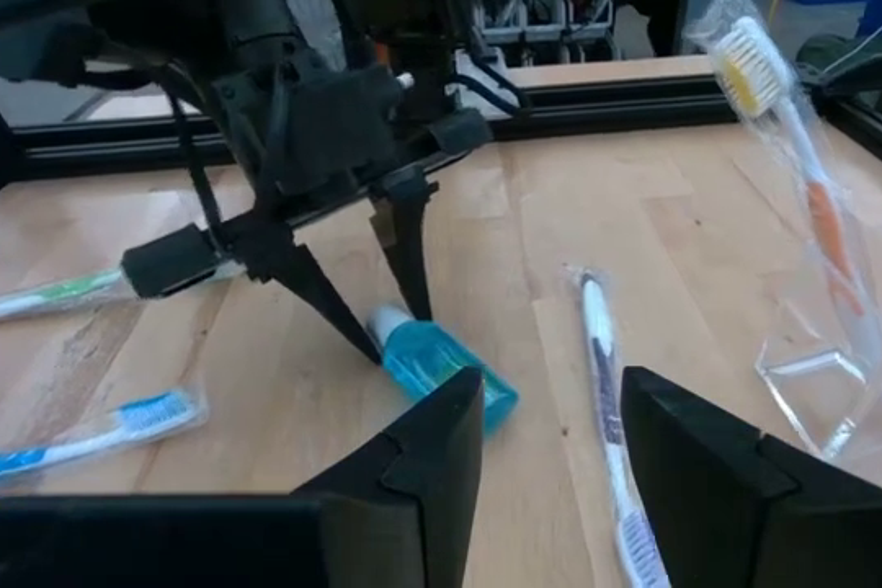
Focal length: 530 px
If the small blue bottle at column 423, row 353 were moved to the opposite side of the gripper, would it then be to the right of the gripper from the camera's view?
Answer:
yes
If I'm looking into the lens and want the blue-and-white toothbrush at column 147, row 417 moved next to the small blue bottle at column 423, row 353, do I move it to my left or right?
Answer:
left
